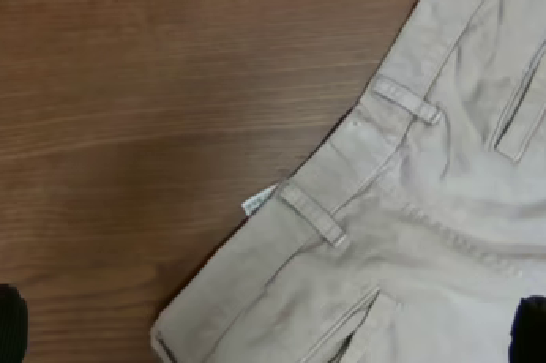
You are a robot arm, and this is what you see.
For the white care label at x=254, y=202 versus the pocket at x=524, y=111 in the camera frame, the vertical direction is down.
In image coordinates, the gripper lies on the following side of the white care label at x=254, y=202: right.
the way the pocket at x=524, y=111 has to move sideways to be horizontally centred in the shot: left.
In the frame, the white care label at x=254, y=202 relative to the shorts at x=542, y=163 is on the left.
